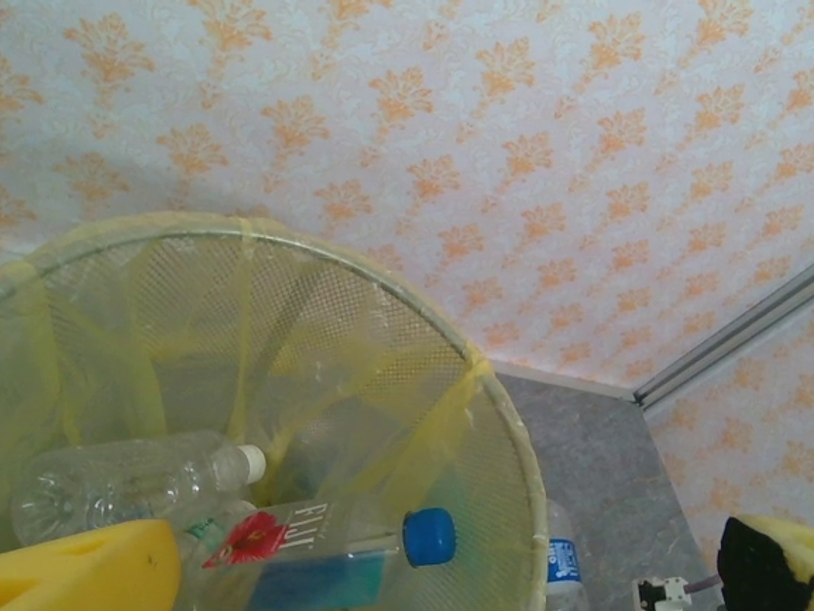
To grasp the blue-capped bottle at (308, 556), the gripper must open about 60mm.
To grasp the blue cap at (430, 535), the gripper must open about 29mm.
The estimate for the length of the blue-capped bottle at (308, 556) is 149mm.
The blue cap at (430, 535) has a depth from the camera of 307mm.
